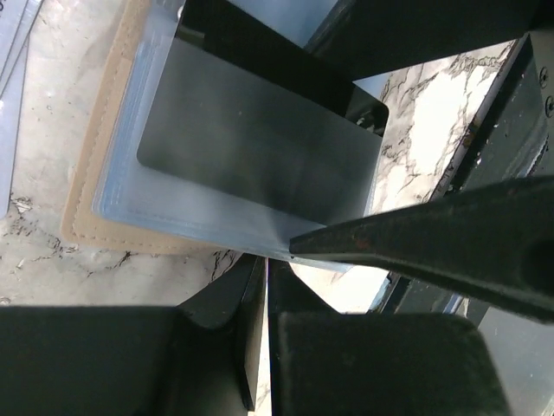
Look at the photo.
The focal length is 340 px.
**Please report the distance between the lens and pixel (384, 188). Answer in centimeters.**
18.4 centimeters

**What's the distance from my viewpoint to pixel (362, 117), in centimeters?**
12.9 centimeters

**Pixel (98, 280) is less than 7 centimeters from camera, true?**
No

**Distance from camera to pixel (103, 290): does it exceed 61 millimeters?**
Yes

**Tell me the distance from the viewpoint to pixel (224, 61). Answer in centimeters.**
10.0 centimeters

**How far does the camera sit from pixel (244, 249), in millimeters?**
110 millimeters

